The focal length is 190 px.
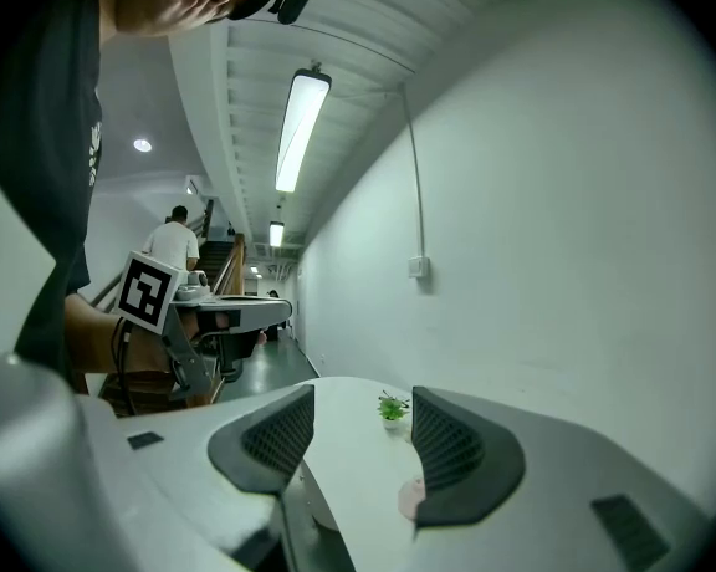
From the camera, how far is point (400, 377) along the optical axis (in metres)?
0.88

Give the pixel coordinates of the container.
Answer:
(408, 498)

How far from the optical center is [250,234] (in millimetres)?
3358

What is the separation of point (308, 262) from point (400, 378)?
2694mm

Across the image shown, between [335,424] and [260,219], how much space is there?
134.51 inches

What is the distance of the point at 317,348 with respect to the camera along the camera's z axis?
250.9cm

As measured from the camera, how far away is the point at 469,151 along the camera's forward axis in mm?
547

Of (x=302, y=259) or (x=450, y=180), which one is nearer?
(x=450, y=180)

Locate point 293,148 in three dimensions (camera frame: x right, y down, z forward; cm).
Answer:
(-44.5, -95.9, 111.0)

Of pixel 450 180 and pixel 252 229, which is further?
pixel 252 229

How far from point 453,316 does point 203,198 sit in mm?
6230

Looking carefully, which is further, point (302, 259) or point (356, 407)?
point (302, 259)

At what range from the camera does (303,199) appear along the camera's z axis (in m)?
2.49

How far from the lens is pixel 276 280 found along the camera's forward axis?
5.22 metres

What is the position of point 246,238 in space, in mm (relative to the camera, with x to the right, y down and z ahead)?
(-2183, -951, 3334)

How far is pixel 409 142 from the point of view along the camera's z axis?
0.85m

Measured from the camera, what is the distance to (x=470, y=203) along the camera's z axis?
0.57 m

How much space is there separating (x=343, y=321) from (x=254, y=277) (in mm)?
4266
